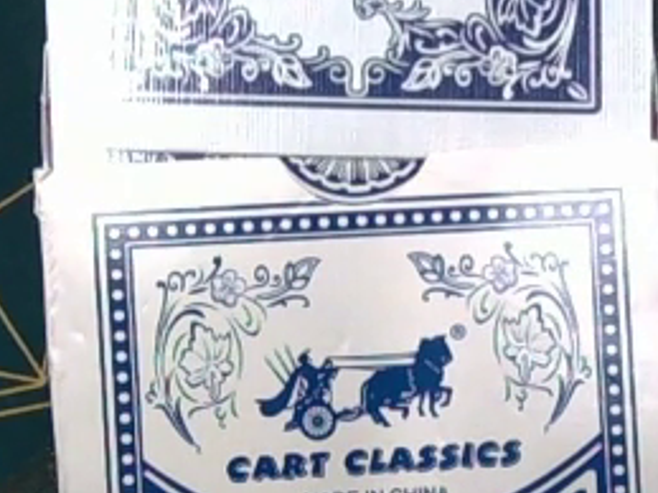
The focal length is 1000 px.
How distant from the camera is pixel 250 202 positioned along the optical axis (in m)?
0.102

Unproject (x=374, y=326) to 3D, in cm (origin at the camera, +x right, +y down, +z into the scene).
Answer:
(0.5, 0.8, 10.0)

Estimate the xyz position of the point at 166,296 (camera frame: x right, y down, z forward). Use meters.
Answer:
(-0.016, 0.005, 0.101)

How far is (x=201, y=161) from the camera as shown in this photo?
0.338 feet

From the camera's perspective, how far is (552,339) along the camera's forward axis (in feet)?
0.325

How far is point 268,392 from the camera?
0.099 meters

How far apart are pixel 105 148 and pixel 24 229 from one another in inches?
10.36

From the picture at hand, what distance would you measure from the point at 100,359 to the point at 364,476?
29 millimetres

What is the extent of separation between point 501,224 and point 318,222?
1.9cm

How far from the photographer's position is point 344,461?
0.098m

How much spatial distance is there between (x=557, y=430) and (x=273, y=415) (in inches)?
1.12

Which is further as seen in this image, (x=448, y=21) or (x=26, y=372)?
(x=26, y=372)

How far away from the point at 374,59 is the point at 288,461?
42 mm

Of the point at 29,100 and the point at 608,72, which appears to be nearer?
the point at 608,72

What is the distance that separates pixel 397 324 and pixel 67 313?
3.3 centimetres

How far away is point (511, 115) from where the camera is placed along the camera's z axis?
103 millimetres

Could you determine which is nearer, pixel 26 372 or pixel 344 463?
pixel 344 463

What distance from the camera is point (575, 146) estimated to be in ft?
0.334

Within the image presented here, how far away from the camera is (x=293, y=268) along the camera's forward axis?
0.101 metres

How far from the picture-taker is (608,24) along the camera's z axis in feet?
0.341

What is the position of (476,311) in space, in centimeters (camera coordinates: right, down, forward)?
(1.5, 0.7, 10.0)
